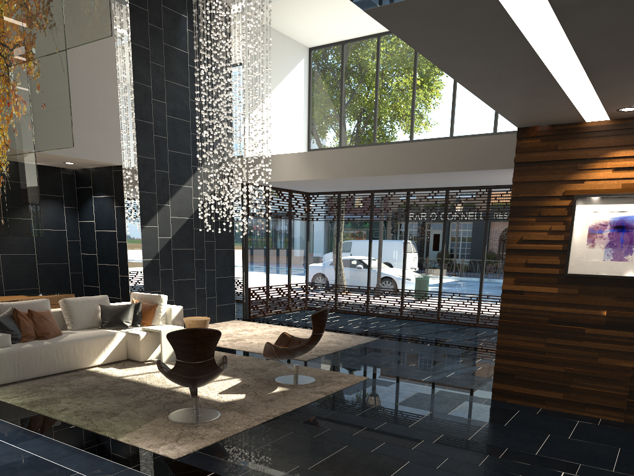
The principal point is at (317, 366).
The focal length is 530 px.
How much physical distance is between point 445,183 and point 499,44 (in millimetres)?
7514

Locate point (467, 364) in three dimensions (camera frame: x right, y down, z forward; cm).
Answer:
(216, -3, 765)

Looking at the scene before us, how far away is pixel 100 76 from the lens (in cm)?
805

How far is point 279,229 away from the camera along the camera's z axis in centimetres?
1215

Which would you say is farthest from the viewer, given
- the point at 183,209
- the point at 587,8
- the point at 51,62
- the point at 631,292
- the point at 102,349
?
the point at 183,209

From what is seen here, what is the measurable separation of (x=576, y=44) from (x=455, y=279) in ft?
27.2

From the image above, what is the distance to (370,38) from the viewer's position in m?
11.3

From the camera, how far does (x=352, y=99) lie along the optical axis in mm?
11791

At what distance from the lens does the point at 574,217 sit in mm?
5109

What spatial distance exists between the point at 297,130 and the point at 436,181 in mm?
4002

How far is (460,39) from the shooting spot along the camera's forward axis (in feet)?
9.96

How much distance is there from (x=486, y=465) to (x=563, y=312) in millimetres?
2120

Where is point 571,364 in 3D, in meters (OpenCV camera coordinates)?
(2.58, -0.02, 5.41)

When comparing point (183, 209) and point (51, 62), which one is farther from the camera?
point (183, 209)

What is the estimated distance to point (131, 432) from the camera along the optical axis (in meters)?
4.67

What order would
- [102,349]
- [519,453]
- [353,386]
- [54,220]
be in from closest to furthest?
1. [519,453]
2. [353,386]
3. [102,349]
4. [54,220]

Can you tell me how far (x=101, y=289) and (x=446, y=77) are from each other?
782 cm

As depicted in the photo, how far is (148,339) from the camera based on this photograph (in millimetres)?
7257

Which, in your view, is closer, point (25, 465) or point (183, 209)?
point (25, 465)

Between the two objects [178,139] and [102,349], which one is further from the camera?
[178,139]

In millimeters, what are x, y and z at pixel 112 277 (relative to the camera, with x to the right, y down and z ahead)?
(-3519, -1534, 9209)

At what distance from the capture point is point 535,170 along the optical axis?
5276 mm

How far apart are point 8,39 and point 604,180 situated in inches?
196
